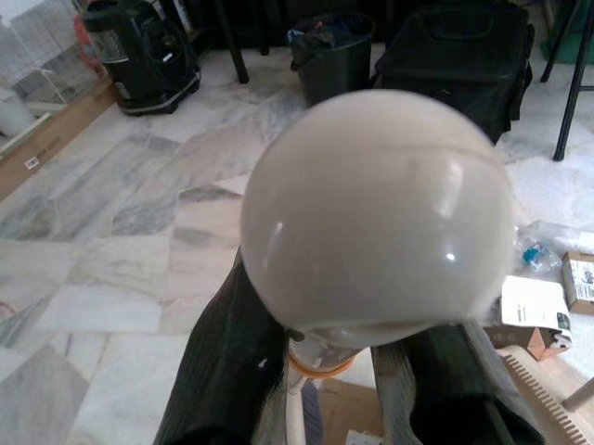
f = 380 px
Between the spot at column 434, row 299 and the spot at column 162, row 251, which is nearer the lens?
The spot at column 434, row 299

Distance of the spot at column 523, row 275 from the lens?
32.0 inches

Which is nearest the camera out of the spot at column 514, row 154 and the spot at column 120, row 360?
The spot at column 120, row 360

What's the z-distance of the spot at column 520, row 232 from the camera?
33.9 inches

